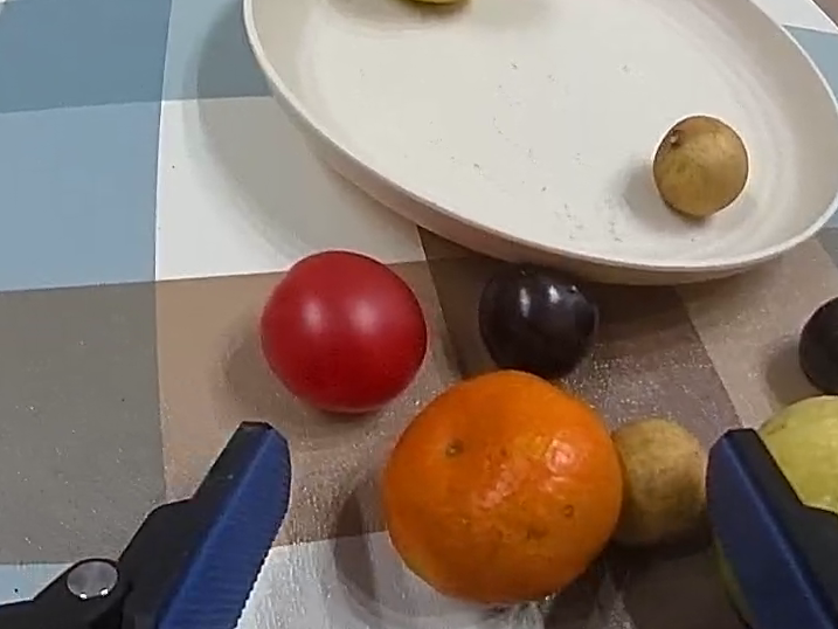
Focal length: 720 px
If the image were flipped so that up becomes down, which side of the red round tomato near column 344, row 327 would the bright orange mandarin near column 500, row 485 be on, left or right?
right
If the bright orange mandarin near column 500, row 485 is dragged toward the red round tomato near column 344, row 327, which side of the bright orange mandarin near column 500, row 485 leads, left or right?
left
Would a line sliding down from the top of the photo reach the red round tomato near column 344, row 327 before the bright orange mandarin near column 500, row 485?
yes
